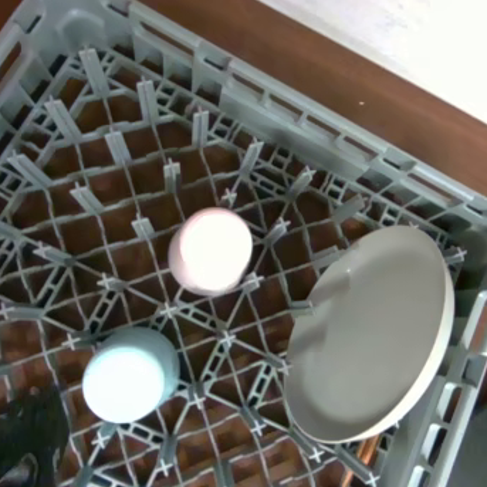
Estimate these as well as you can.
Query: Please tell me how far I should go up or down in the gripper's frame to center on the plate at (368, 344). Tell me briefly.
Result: Shift 15.7 centimeters down.
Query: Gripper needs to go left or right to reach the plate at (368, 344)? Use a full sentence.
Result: In the photo, the plate at (368, 344) is found to the right of the gripper.
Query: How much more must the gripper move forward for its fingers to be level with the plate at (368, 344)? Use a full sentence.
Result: The forward distance from the fingertips along the gripper's pointing direction to the plate at (368, 344) is 22.1 centimeters.
